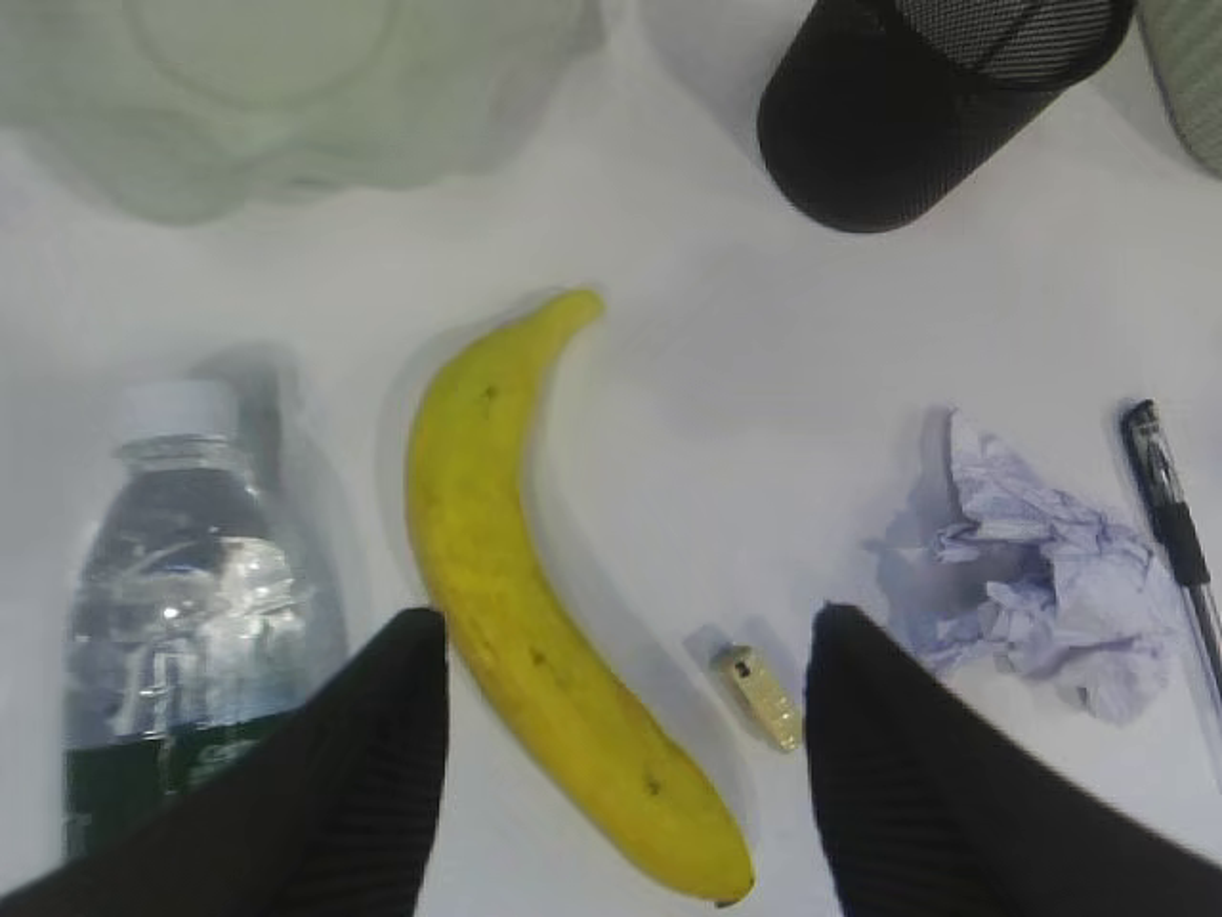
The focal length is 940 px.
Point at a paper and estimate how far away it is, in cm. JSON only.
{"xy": [1083, 619], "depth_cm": 28.8}
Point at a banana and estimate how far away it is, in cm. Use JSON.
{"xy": [541, 673], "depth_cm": 26.2}
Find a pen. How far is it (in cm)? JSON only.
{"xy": [1142, 434], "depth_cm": 34.3}
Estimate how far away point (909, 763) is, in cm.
8.6
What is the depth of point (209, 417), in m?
0.265
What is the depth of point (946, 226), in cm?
35.6
